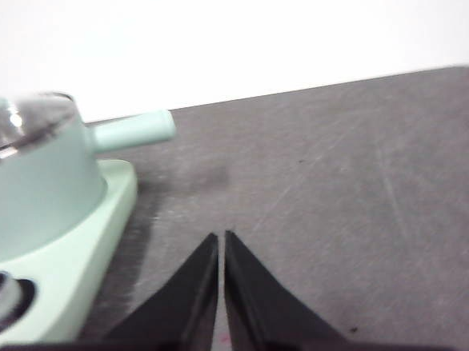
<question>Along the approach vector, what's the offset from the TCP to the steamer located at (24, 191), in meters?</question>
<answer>0.150 meters.</answer>
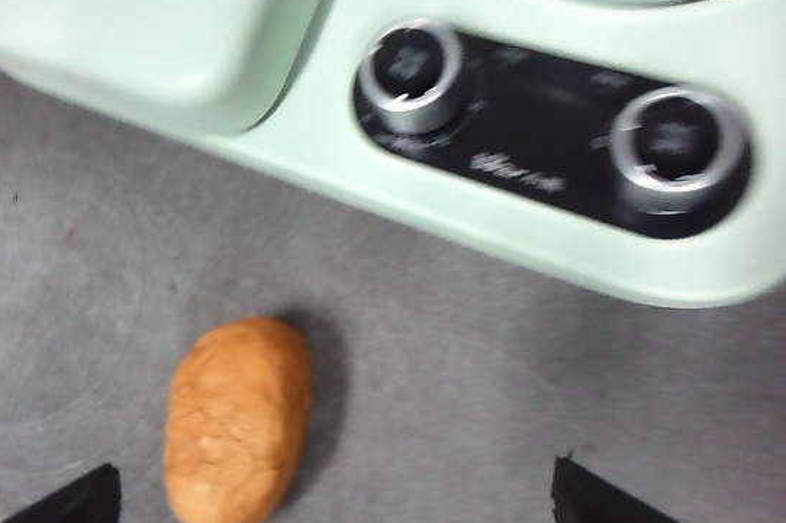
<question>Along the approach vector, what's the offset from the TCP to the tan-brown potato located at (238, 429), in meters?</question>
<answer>0.116 meters.</answer>
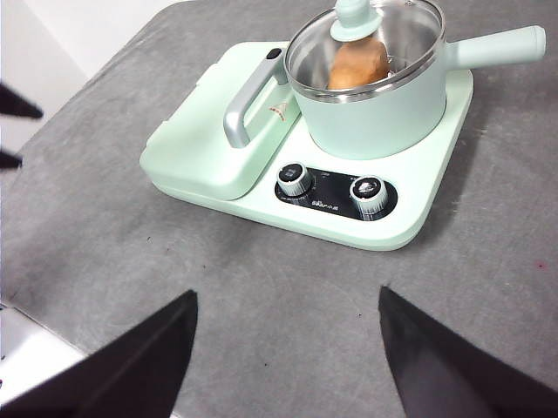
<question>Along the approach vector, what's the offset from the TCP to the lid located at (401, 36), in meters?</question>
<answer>0.332 meters.</answer>
